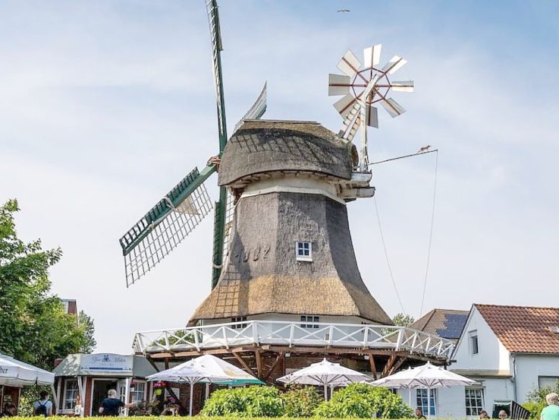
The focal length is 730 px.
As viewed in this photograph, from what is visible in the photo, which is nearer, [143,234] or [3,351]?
[3,351]

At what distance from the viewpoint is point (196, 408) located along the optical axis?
21.2 meters

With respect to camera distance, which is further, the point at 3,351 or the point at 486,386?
the point at 486,386

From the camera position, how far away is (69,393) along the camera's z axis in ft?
68.5

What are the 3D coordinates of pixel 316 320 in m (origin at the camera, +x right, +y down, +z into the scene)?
(1.08, 3.18, 21.08)

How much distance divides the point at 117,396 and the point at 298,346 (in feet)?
18.9

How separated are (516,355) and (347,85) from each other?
35.6 ft

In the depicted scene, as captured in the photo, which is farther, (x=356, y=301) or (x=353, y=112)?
(x=353, y=112)

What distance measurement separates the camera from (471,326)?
2538cm

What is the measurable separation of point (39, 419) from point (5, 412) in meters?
8.21

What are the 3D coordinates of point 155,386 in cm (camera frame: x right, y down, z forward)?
(-320, 455, 1895)

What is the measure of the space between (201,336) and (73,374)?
12.3 feet

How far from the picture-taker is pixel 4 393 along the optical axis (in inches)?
779

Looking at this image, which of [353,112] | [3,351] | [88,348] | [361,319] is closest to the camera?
[3,351]

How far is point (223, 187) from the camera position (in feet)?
84.7

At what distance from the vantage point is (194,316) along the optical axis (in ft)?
70.5

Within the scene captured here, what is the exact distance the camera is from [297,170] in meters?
22.5

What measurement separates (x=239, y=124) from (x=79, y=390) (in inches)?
402

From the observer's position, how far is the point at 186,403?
21.2 m

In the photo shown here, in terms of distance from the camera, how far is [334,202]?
2379 centimetres

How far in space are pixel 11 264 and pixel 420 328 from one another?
30127 mm

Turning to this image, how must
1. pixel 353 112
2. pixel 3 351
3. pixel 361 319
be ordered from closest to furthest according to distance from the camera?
pixel 3 351
pixel 361 319
pixel 353 112

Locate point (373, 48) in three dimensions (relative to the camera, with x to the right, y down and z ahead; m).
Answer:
(3.32, -5.68, 25.67)
